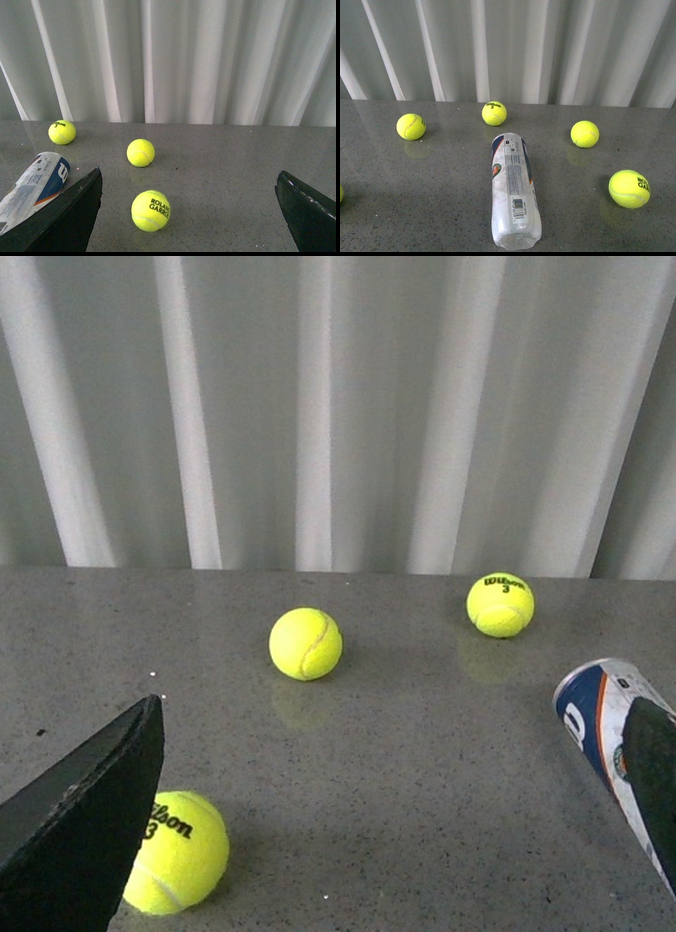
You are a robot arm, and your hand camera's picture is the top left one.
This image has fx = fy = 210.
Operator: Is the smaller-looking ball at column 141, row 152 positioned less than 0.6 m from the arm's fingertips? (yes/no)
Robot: Yes.
